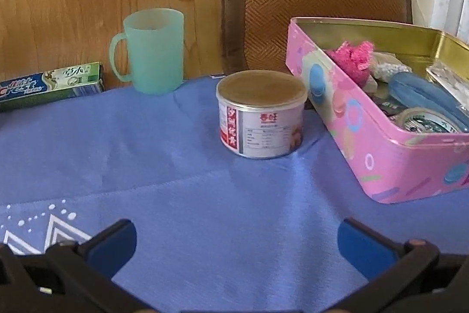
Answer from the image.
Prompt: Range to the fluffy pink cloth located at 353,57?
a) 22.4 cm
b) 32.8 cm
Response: b) 32.8 cm

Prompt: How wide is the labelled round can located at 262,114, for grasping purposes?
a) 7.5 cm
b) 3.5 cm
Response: a) 7.5 cm

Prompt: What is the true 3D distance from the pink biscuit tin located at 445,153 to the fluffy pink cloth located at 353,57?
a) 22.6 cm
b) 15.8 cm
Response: b) 15.8 cm

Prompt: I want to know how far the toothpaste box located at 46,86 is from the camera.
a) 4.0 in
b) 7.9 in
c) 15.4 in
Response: c) 15.4 in

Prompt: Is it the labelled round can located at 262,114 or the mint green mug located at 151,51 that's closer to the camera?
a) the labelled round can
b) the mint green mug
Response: a) the labelled round can

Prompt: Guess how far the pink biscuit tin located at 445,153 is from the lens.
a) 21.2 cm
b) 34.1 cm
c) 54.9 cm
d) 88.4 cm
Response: a) 21.2 cm

